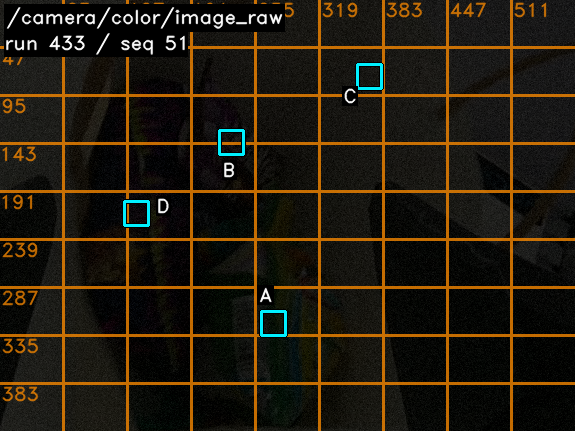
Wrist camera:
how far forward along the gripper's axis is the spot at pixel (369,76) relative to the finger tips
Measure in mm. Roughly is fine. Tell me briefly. 154 mm from the fingertips.
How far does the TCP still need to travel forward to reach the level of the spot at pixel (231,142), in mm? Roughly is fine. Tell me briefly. Looks like 136 mm.
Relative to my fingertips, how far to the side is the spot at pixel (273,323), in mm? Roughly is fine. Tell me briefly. Close to 22 mm right.
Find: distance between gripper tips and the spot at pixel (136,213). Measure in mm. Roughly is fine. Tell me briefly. 174 mm away.
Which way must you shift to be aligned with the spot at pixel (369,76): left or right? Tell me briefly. right
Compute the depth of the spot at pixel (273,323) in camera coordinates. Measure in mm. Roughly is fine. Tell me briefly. Estimated at 275 mm.
